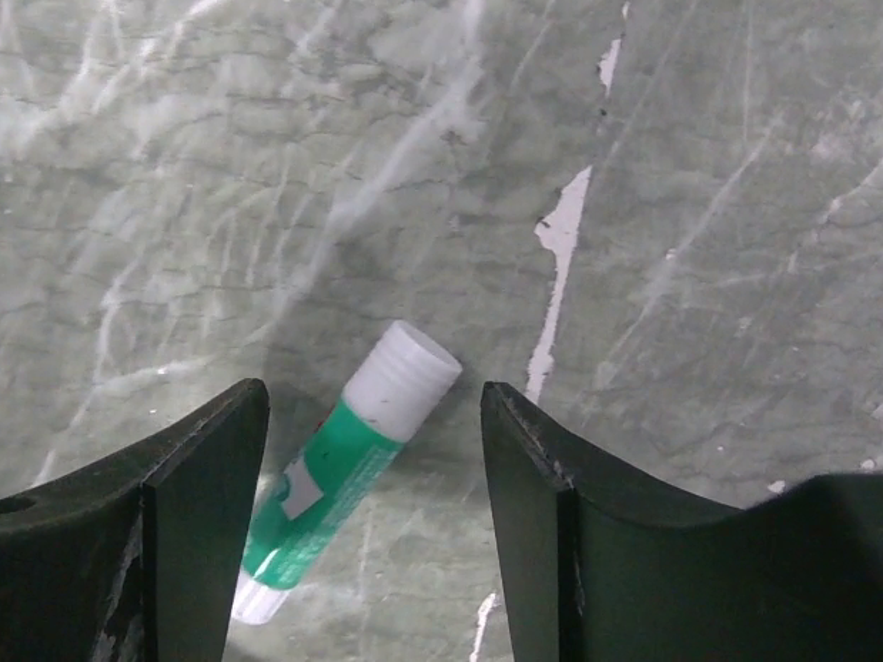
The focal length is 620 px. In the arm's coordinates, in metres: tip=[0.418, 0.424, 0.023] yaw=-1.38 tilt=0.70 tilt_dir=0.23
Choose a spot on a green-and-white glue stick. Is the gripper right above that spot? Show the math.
Green-and-white glue stick: pixel (353, 470)
Spot straight below the gripper: (373, 394)
Gap right in the image ≈ -0.004 m
Gap up in the image ≈ -0.016 m
Image right, in the arm's axes = (cos(yaw), sin(yaw)) = (cos(-1.38), sin(-1.38)) = (0.190, -0.982)
Image up, in the arm's axes = (-sin(yaw), cos(yaw)) = (0.982, 0.190)
Move = gap right × image right + gap up × image up = -0.004 × (0.190, -0.982) + (-0.016) × (0.982, 0.190) = (-0.016, 0.001) m
New position = tip + move = (0.418, 0.424) + (-0.016, 0.001) = (0.402, 0.425) m
Length of the move = √((-0.016)² + 0.001²) = 0.016 m
Lined up (within 0.02 m)? 0.016 < 0.02, so yes
